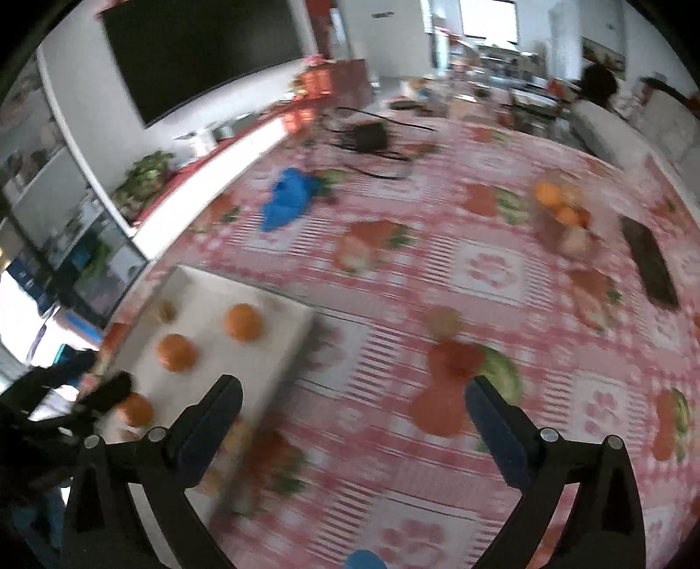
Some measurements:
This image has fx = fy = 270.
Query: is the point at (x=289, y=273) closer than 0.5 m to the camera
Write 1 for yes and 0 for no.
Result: 1
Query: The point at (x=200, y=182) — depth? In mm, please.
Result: The depth is 1391 mm.
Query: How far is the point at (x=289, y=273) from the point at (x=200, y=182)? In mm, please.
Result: About 1596 mm.
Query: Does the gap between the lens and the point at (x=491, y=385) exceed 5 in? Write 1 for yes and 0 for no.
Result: 0
